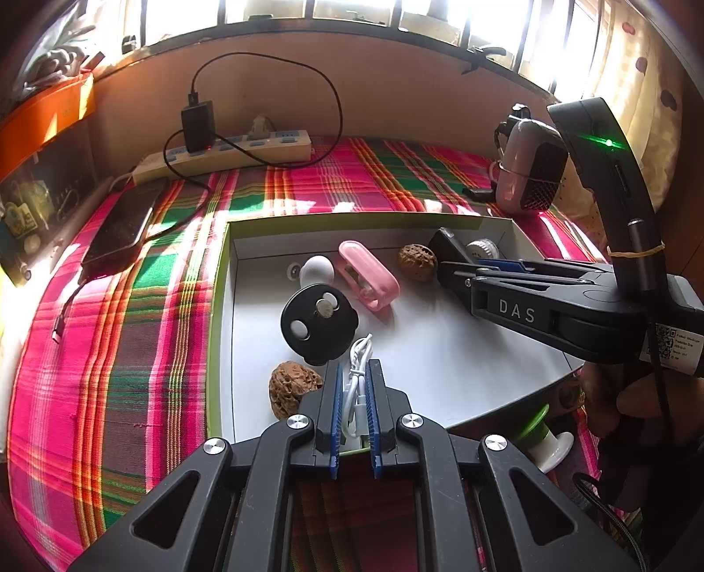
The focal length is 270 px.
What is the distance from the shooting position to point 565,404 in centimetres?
12.5

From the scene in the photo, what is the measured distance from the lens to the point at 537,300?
0.088m

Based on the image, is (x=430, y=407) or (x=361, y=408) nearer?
(x=361, y=408)

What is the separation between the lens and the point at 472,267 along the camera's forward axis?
16.3 cm

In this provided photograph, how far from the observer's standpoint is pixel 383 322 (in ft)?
0.554

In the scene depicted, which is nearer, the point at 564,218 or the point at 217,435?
the point at 217,435

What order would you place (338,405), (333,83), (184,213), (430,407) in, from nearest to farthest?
(338,405)
(430,407)
(184,213)
(333,83)

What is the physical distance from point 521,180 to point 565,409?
0.256 meters

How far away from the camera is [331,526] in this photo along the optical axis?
9.2 centimetres

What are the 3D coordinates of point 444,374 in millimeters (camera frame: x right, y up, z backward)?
(55, -45, -150)

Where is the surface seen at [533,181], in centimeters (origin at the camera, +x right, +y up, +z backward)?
(21.7, 14.0, -24.9)

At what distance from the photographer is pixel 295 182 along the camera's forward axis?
0.902 feet

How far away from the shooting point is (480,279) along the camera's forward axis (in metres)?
0.125

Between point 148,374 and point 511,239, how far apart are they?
304 millimetres

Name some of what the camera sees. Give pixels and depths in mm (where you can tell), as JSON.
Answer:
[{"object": "white ball", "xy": [318, 269], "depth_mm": 159}, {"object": "phone", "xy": [121, 229]}, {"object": "black disc", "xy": [318, 325], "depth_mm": 138}, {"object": "power strip", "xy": [229, 153], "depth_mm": 281}, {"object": "pink case", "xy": [369, 275], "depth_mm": 162}, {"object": "coiled white cable", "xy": [358, 378]}]

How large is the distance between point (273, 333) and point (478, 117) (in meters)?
0.549

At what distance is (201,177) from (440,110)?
421 millimetres

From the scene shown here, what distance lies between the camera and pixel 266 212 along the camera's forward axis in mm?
227
